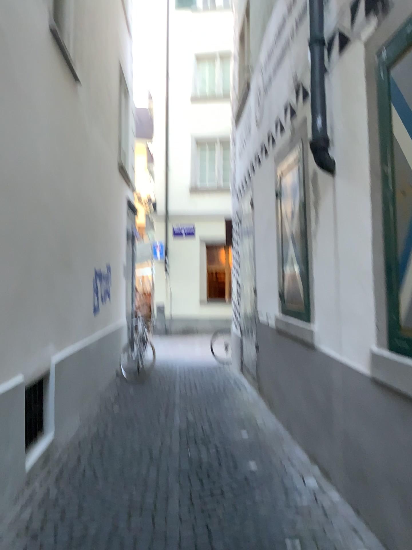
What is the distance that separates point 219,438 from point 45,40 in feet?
12.3

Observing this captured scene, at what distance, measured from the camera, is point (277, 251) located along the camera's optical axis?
15.5 feet

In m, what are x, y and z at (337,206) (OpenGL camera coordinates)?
(0.87, 0.41, -3.00)

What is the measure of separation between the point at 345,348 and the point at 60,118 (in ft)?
10.3

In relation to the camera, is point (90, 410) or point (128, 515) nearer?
point (128, 515)

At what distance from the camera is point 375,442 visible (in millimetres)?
2396

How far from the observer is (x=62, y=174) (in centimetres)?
414

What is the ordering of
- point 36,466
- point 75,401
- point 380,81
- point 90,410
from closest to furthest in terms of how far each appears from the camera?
point 380,81
point 36,466
point 75,401
point 90,410

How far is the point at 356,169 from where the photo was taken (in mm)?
2654

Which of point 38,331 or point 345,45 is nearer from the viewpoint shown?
point 345,45

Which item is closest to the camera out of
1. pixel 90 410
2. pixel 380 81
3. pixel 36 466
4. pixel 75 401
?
pixel 380 81

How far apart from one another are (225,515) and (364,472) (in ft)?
2.88

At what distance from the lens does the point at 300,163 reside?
12.4 ft

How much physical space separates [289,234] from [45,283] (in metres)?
2.18

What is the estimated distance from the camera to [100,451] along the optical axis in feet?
12.6

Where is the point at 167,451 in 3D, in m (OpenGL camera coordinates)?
(-0.33, -1.57, -3.93)

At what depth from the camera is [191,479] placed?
11.0 feet

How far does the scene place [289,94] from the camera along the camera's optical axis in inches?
158

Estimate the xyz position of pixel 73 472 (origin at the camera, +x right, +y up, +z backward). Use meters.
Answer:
(-0.96, -1.48, -3.32)

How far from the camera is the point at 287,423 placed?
4.32 m

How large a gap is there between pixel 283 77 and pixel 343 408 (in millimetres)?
3015

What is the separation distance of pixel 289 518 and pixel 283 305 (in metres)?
2.14

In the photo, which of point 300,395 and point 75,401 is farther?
point 75,401
